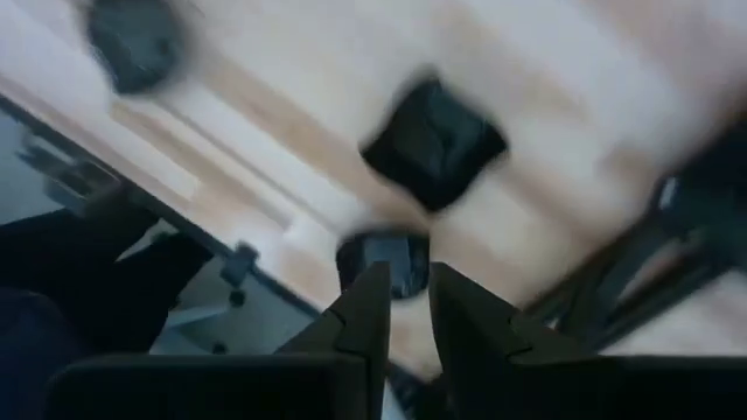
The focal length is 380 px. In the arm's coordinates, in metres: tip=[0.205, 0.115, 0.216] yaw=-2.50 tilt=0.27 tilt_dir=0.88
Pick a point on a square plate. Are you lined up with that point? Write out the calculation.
Square plate: pixel (434, 142)
Going straight down, the gripper lands at: (457, 130)
Gap right in the picture ≈ -0.016 m
Gap up in the picture ≈ -0.009 m
Picture right, in the arm's axes = (cos(yaw), sin(yaw)) = (cos(-2.50), sin(-2.50)) = (-0.801, -0.598)
Picture up, in the arm's axes = (-sin(yaw), cos(yaw)) = (0.598, -0.801)
Move = gap right * picture right + gap up * picture up = -0.016 * (-0.801, -0.598) + (-0.009) * (0.598, -0.801) = (0.007, 0.017) m
Target = tip + move = (0.205, 0.115) + (0.007, 0.017) = (0.212, 0.132) m
Distance to move = sqrt(0.007^2 + 0.017^2) = 0.018 m
Lined up (within 0.02 m)? 0.018 < 0.02, so yes
